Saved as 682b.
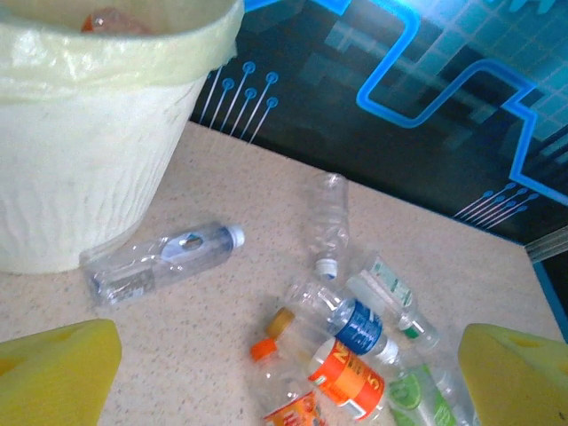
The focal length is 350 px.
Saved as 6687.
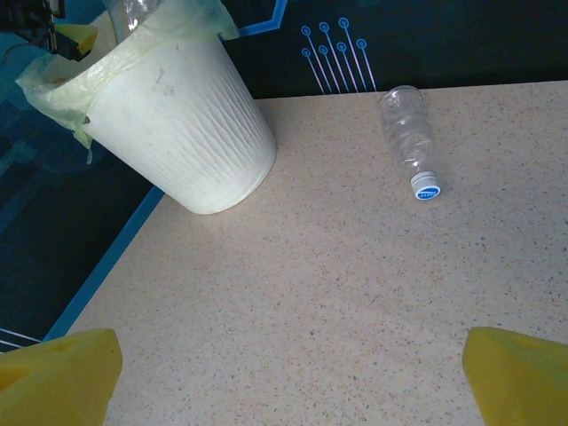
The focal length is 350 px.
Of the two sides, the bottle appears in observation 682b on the left.
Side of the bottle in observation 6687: right.
